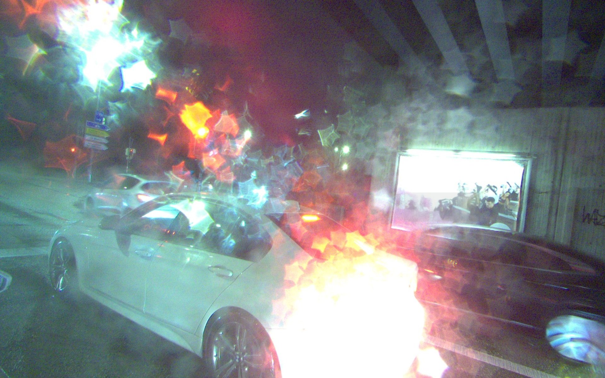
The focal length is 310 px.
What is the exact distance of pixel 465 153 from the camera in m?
9.36

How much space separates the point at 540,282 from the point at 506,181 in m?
6.48

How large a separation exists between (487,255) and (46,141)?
63.3 metres

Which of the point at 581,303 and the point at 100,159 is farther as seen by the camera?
the point at 100,159

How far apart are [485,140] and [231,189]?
57.0 metres

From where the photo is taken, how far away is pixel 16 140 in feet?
164

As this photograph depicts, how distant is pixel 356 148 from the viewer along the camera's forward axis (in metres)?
35.8

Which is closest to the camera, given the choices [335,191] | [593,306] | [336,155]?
[593,306]

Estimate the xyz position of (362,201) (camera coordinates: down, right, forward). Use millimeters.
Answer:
(179, 2711, 14355)

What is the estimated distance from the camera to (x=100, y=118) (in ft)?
80.8

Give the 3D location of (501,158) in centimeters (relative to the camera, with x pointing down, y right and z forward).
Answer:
(-112, 591, 929)

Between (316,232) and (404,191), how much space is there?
8559mm

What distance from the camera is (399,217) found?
1075cm

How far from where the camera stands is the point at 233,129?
79.1m

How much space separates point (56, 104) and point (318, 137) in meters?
39.3

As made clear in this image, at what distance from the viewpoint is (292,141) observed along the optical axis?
30362 millimetres

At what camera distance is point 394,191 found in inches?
426

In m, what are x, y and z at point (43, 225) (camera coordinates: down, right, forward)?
(0.65, -6.34, 7.56)

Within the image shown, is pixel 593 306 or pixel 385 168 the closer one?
pixel 593 306

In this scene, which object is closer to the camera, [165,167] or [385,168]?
[385,168]

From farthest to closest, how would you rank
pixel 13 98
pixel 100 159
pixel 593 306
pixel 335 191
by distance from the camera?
1. pixel 13 98
2. pixel 100 159
3. pixel 335 191
4. pixel 593 306

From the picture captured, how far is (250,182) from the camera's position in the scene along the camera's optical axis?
70.1m

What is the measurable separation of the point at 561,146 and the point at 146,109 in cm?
6048
